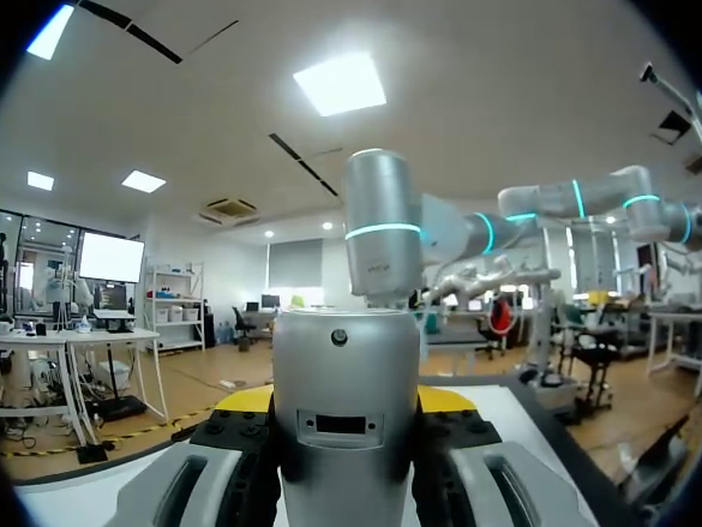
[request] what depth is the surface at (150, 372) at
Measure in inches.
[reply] 91.1 inches
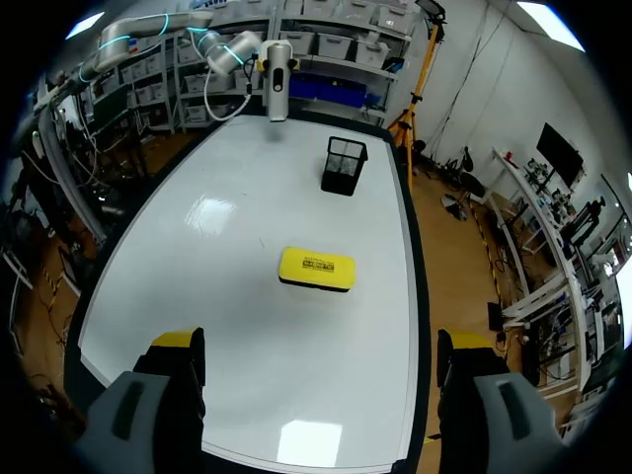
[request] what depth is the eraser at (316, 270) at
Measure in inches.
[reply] 11.7 inches
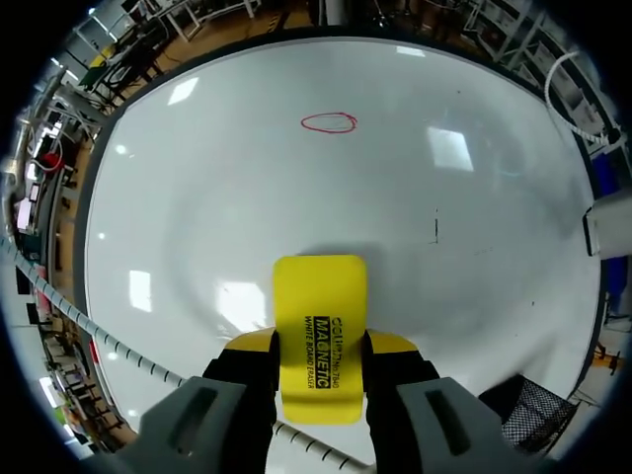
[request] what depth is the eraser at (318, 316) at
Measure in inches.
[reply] 3.8 inches
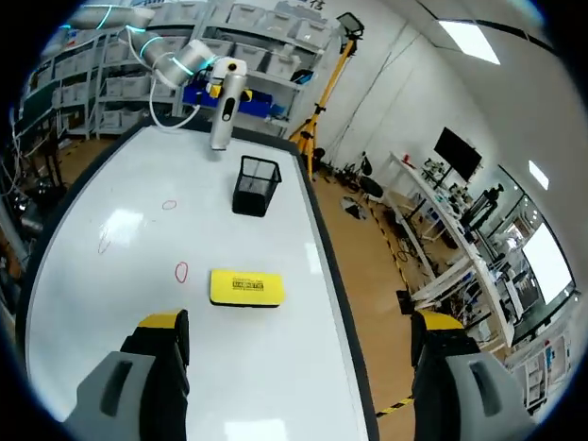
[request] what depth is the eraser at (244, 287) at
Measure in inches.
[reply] 10.5 inches
